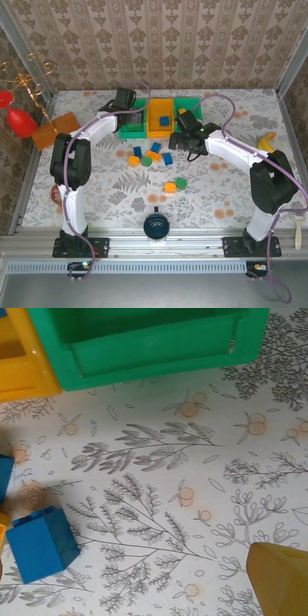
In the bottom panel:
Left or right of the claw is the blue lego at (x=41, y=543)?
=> left
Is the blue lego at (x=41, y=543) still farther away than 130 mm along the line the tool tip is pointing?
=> no
